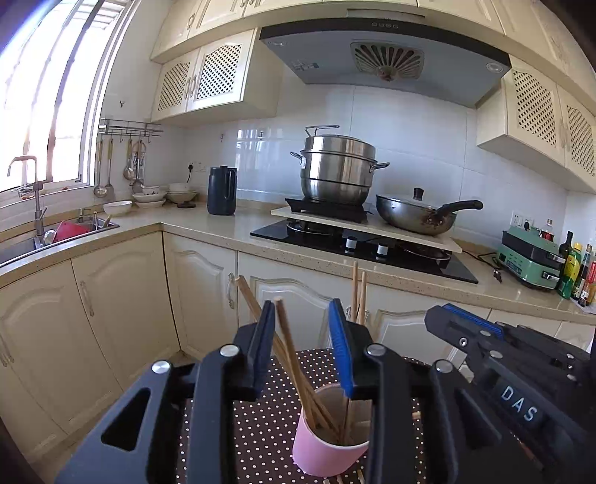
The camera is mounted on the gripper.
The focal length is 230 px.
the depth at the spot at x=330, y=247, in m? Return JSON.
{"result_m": 0.720}
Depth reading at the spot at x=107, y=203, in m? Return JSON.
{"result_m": 0.891}
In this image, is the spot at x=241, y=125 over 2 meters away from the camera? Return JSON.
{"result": false}
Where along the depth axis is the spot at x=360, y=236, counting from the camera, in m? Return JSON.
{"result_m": 0.741}
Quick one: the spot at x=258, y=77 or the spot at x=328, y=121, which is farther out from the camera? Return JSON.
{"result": "spot at x=328, y=121"}
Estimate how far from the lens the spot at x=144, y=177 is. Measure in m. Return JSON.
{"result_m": 1.173}
